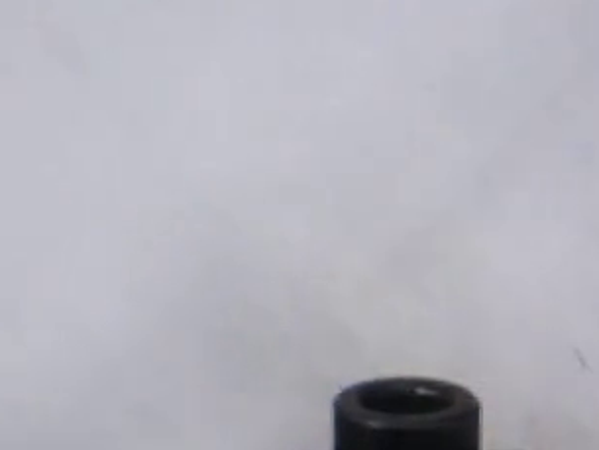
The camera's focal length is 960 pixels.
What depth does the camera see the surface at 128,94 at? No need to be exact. Around 518 millimeters
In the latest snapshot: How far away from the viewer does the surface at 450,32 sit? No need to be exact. Around 435 millimeters
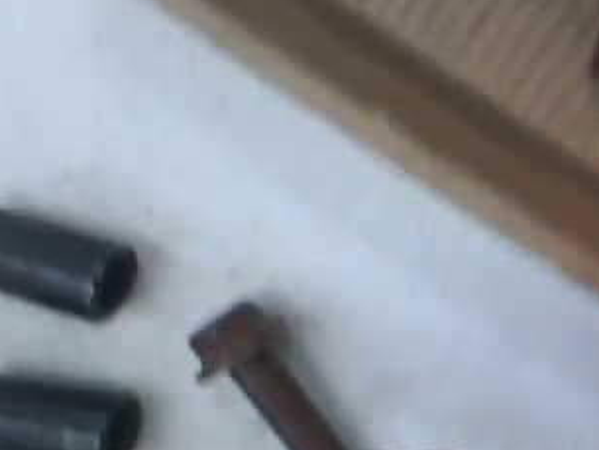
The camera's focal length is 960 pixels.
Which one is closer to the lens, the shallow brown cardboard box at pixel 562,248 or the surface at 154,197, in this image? The shallow brown cardboard box at pixel 562,248
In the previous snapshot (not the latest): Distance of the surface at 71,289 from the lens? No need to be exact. Around 477 millimeters
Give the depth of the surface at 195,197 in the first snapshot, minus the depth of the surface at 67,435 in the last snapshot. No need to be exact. 262 millimeters
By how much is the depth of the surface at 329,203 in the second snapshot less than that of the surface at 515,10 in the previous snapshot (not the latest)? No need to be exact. 224 millimeters
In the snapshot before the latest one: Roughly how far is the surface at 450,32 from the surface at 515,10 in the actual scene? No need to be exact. Around 31 millimeters
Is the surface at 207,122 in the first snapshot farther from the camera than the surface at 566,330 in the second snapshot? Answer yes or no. Yes
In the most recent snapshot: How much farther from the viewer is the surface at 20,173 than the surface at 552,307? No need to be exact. Around 33 millimeters
